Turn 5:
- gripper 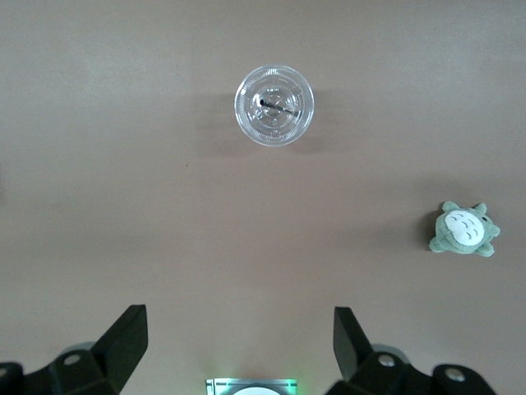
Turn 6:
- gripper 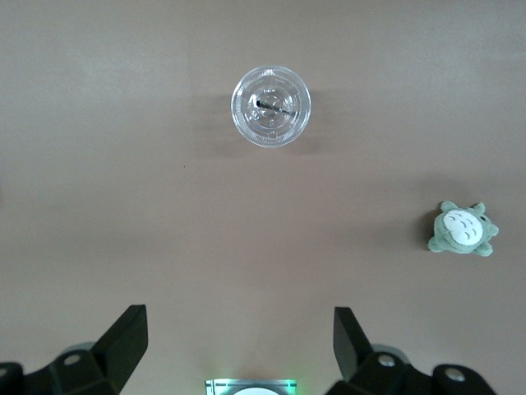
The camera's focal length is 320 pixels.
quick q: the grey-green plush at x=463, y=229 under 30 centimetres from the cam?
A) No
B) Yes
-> A)
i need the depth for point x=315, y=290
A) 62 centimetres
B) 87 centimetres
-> A)
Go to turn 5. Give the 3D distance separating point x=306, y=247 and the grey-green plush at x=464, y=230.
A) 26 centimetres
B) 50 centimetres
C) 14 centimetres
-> A)
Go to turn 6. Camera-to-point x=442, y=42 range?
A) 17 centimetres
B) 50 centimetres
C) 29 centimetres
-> B)
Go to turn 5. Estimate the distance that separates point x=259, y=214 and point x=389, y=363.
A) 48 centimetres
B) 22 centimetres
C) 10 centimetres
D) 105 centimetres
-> A)
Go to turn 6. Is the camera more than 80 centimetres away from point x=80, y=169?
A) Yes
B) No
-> B)
